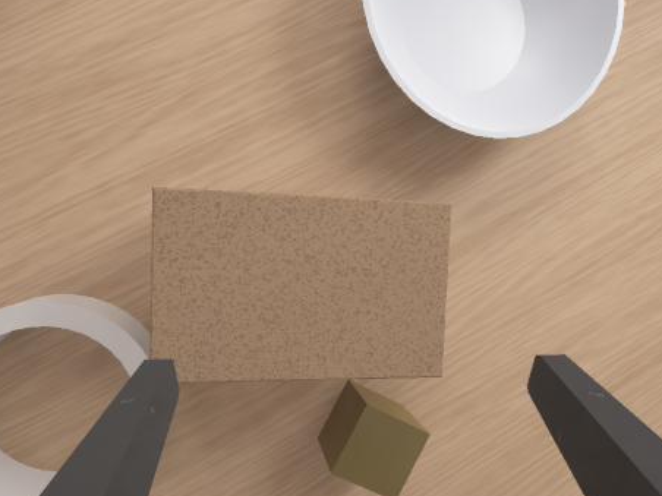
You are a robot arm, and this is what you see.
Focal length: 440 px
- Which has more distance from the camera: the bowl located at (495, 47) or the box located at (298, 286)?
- the bowl
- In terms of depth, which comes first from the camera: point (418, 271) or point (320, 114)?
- point (418, 271)
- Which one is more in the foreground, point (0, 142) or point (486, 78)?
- point (0, 142)
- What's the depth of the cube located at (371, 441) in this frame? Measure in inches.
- 8 in
